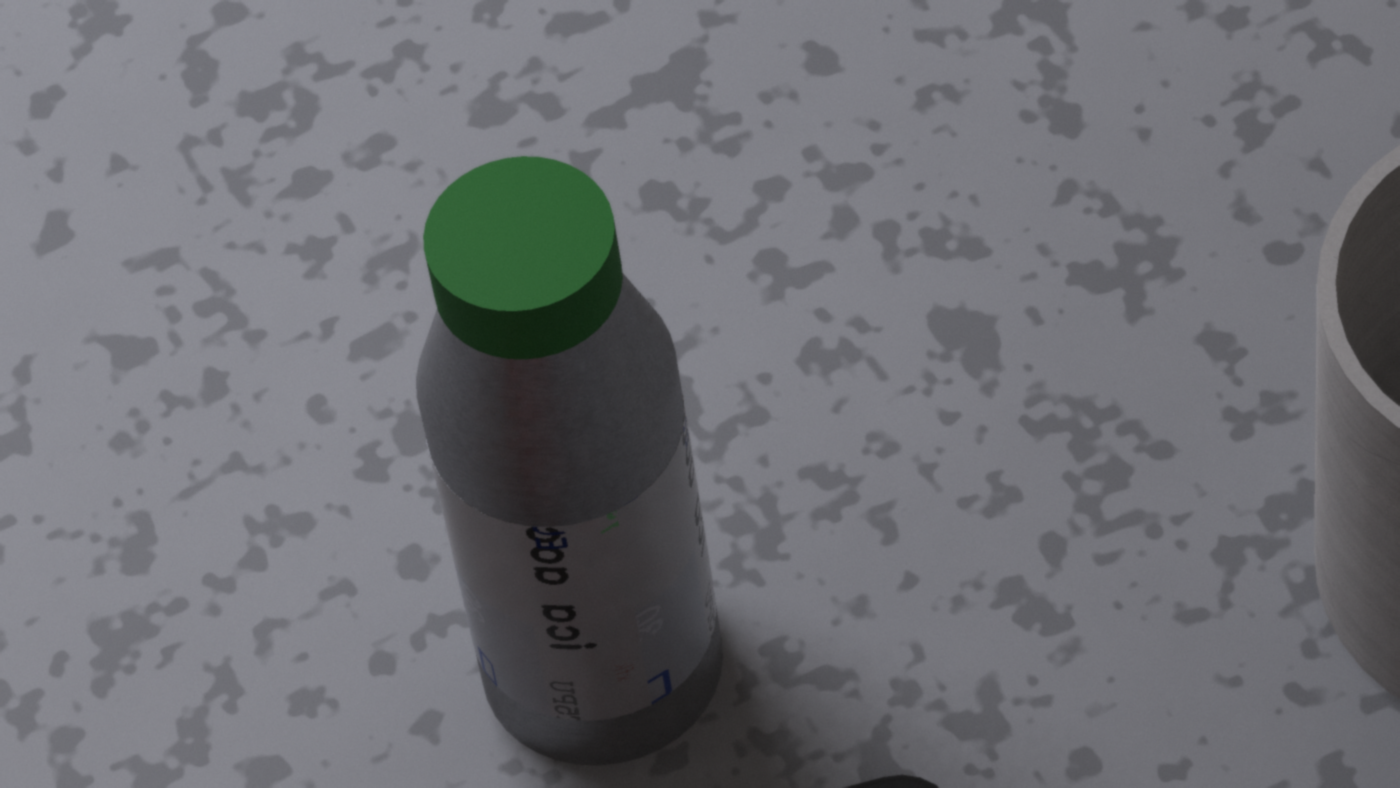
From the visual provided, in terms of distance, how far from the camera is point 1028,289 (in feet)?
3.20

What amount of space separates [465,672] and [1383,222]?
179 mm

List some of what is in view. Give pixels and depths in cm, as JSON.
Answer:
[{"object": "bottle", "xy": [564, 469], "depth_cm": 85.4}]

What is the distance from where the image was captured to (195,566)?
0.96 metres

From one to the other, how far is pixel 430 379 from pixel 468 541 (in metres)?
0.04

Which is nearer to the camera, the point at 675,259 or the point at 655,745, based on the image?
the point at 655,745

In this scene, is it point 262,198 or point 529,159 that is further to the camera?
point 262,198

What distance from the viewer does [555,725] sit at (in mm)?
918

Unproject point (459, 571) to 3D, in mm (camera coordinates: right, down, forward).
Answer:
(-40, 30, 899)

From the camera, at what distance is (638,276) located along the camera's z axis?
0.99 meters

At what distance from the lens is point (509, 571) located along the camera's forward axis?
0.88 m

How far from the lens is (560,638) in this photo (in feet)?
2.93

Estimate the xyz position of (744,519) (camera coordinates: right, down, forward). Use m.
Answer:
(0.008, 0.022, 0.953)

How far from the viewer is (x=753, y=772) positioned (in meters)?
0.92

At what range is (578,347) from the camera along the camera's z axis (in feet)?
2.76

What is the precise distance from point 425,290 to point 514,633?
111 mm

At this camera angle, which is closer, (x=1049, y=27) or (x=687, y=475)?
(x=687, y=475)

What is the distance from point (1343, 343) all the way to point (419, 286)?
199mm
